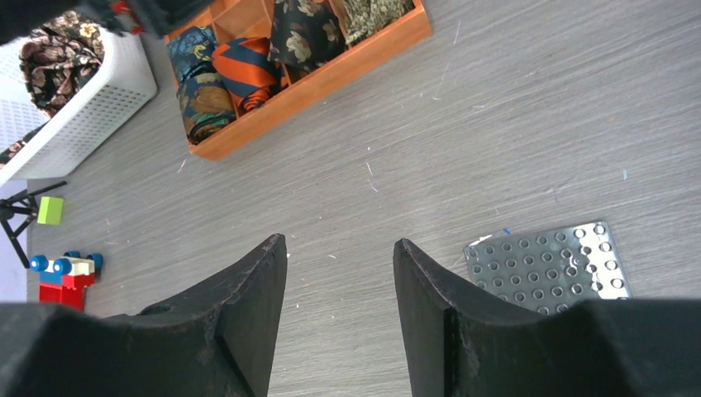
Does the small roll @ (x=207, y=112) measure less than 1 inch from side to side? Yes or no? -> No.
Report the depth value at the small roll @ (x=207, y=112). Round it. -> 18 inches.
